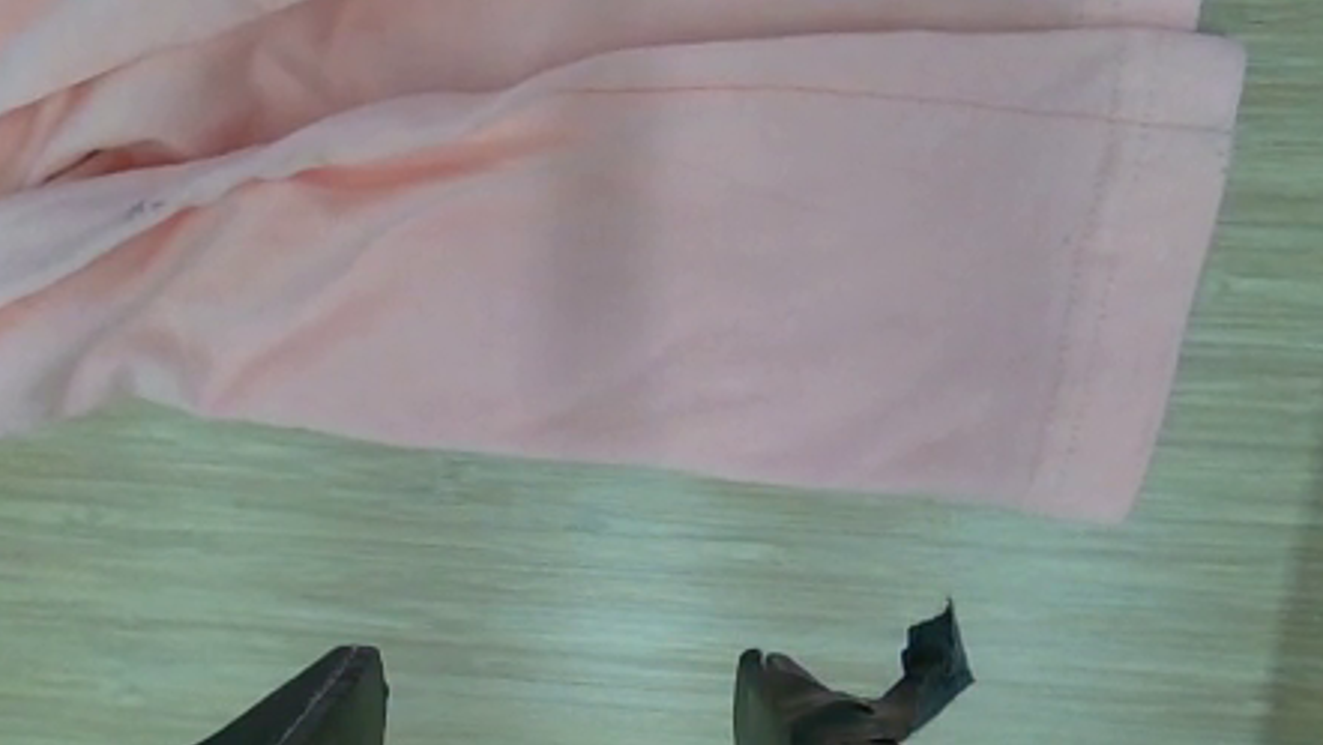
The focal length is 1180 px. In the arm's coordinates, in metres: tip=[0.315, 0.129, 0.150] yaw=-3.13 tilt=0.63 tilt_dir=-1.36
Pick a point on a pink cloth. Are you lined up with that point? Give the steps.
Pink cloth: at (755, 148)
Going straight down, the gripper lands at: (649, 467)
Offset right in the image: about 0.022 m
Offset up in the image: about 0.073 m
Image right, in the arm's axes = (cos(yaw), sin(yaw)) = (cos(-3.13), sin(-3.13)) = (-1.000, -0.012)
Image up, in the arm's axes = (-sin(yaw), cos(yaw)) = (0.012, -1.000)
Move = offset right * image right + offset up * image up = 0.022 * (-1.000, -0.012) + 0.073 * (0.012, -1.000) = (-0.021, -0.073) m
Goal = tip + move = (0.315, 0.129) + (-0.021, -0.073) = (0.294, 0.056) m
Distance to move = sqrt((-0.021)^2 + (-0.073)^2) = 0.076 m
Lined up (within 0.02 m)? 0.076 >= 0.02, so no
